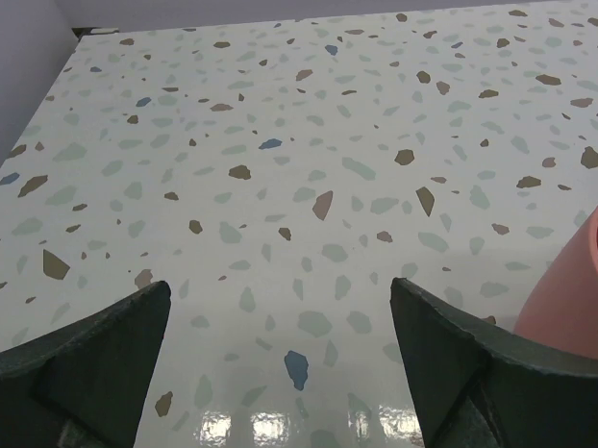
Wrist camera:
nearer to lens (the surface at (90, 124) / the surface at (560, 140)): the surface at (560, 140)
the surface at (82, 311) distance from viewpoint: 0.24 m
camera-nearest of the surface at (4, 99) and the surface at (445, 225): the surface at (445, 225)
closer to viewer the surface at (99, 345) vs the surface at (560, 85): the surface at (99, 345)
